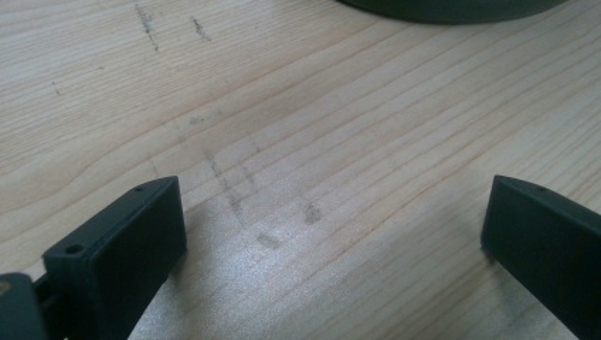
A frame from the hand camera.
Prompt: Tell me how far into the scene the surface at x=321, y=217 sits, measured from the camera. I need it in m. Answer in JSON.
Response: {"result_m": 0.100}

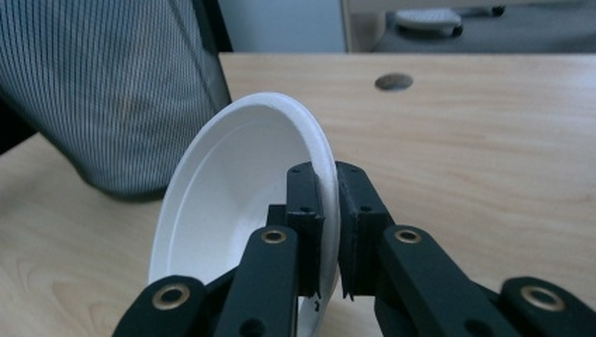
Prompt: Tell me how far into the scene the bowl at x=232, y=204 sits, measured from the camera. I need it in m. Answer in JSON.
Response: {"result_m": 0.194}

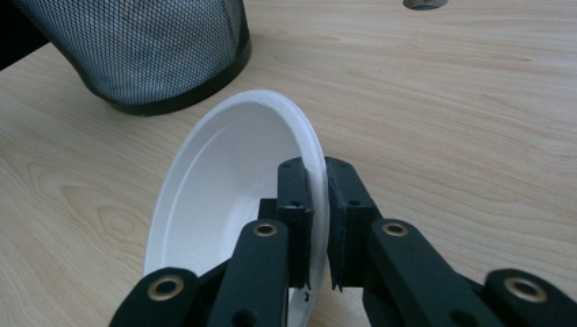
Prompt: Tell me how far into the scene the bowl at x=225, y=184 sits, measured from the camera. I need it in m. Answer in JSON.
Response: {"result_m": 0.191}

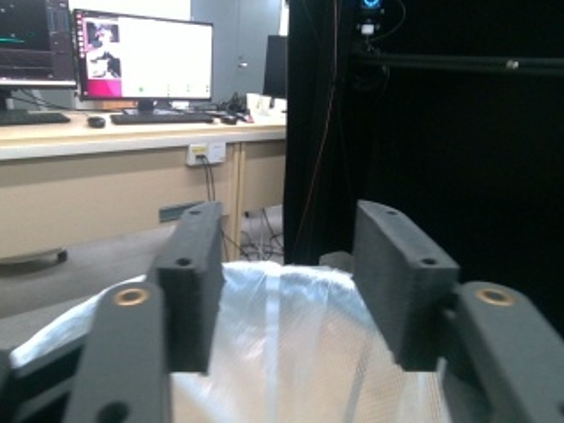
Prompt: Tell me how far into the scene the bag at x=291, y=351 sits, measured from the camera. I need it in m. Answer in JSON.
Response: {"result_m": 0.279}

